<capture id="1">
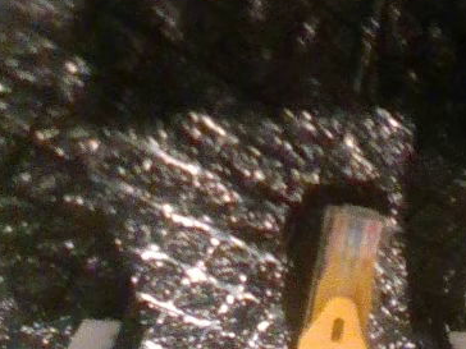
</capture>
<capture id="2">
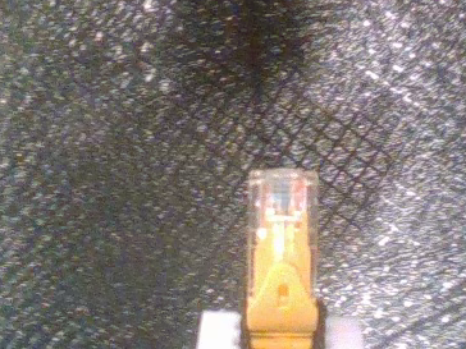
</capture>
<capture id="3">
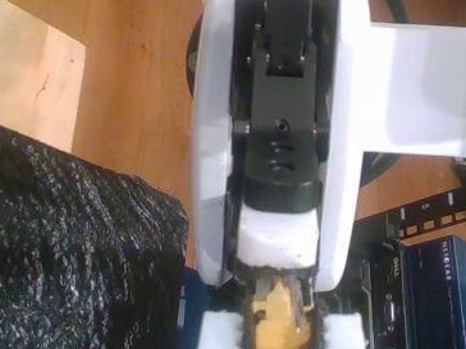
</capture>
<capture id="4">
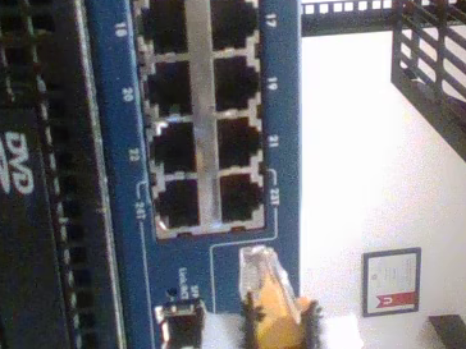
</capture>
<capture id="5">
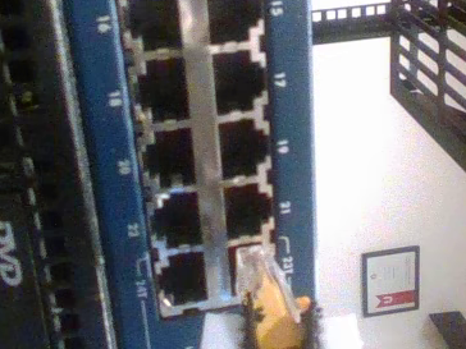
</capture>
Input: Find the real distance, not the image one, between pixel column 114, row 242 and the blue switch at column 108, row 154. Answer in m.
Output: around 0.019 metres
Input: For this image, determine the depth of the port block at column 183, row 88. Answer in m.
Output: around 0.146 metres
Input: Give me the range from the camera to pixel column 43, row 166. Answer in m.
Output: around 0.136 metres
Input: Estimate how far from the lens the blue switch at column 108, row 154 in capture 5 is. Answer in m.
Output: around 0.147 metres
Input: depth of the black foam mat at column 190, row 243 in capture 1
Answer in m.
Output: around 0.141 metres
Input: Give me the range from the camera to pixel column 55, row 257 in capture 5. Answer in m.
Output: around 0.143 metres
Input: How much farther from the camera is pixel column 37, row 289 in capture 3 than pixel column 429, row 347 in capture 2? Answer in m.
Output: 0.203 metres
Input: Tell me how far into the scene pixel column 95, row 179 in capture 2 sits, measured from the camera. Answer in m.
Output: around 0.376 metres
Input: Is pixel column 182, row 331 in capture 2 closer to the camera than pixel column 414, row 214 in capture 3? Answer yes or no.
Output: yes
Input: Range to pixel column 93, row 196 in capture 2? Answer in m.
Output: around 0.377 metres
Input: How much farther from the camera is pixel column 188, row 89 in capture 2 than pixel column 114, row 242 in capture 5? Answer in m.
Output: 0.212 metres
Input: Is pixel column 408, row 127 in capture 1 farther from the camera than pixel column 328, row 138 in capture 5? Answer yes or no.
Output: no
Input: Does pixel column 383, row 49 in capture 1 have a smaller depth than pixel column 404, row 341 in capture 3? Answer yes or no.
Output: yes
